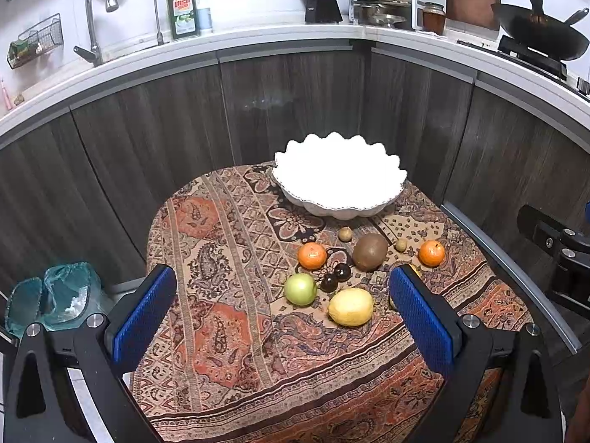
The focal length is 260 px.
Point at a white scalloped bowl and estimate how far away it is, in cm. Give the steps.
Location: (338, 177)
Endpoints: (276, 165), (402, 186)
Span in pixels = √((402 - 276)² + (186 - 165)²) = 128 px
Physical span ≈ 27.4 cm
Depth = focal length · physical span / span in pixels = 260 · 27.4 / 128 = 55.7 cm
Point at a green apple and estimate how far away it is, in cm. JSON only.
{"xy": [301, 285], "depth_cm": 34.6}
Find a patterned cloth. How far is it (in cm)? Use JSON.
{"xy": [237, 371], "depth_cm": 28.2}
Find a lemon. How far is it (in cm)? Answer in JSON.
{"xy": [349, 308], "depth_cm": 30.9}
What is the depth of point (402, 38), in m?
0.517
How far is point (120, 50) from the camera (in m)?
0.815
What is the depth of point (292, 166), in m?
0.592
